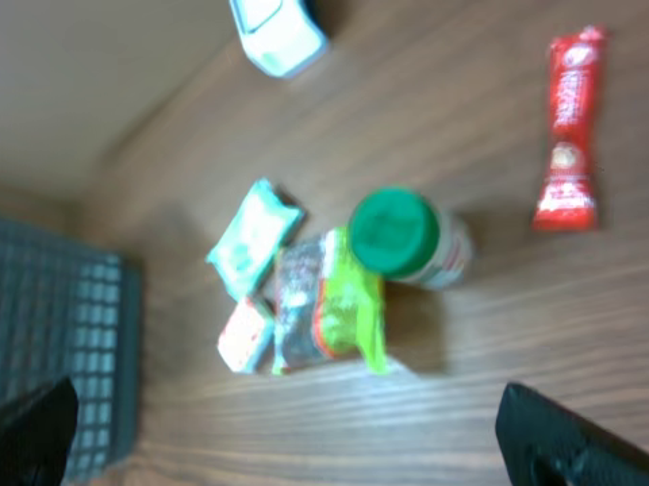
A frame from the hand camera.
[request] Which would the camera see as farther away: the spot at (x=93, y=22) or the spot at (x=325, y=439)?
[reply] the spot at (x=93, y=22)
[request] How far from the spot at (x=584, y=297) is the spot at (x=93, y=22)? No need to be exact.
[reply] ~71cm
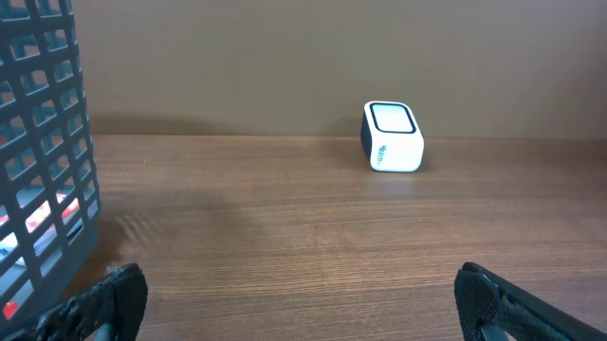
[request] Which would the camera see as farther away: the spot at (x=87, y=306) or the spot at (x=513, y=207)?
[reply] the spot at (x=513, y=207)
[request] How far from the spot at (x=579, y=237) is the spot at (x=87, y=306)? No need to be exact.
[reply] ~54cm
